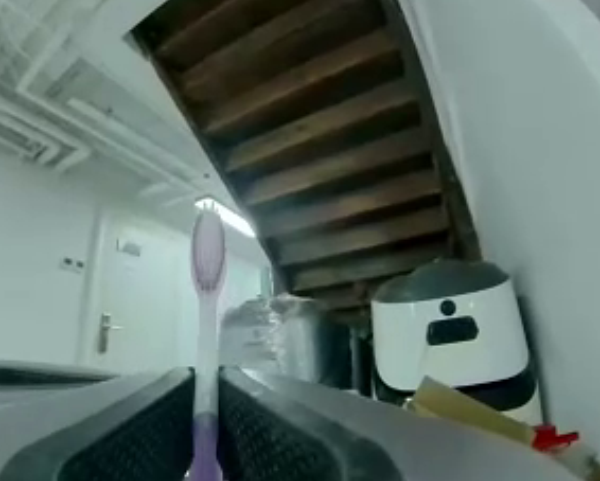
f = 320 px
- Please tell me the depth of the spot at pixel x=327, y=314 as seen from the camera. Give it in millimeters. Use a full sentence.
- In this image, the depth of the spot at pixel x=327, y=314 is roughly 1509 mm.
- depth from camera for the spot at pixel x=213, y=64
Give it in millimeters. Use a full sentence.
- The range from the camera to the spot at pixel x=213, y=64 is 1539 mm.
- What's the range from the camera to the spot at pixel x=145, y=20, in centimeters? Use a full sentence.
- The range from the camera to the spot at pixel x=145, y=20 is 142.6 cm.
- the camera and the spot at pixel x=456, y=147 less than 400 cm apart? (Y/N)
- Y
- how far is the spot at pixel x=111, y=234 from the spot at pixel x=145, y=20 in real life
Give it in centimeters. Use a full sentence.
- A straight line from the spot at pixel x=145, y=20 to the spot at pixel x=111, y=234 would be 178.5 cm long.
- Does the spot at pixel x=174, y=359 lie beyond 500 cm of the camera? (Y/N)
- N
